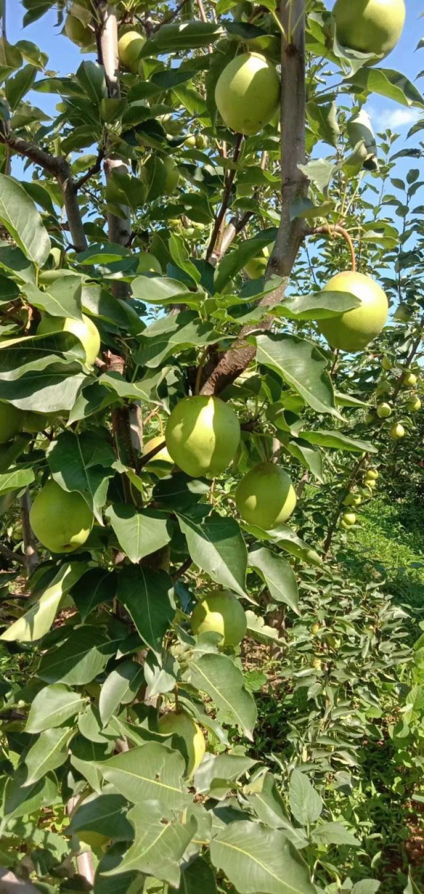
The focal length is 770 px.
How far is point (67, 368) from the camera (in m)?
0.66
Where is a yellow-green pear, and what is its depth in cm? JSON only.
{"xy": [358, 318], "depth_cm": 71.2}
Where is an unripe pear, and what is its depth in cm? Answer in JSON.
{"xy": [247, 93], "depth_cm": 72.7}
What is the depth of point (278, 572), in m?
0.83
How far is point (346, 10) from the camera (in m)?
0.71
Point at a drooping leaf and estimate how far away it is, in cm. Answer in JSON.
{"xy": [225, 689], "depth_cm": 76.1}
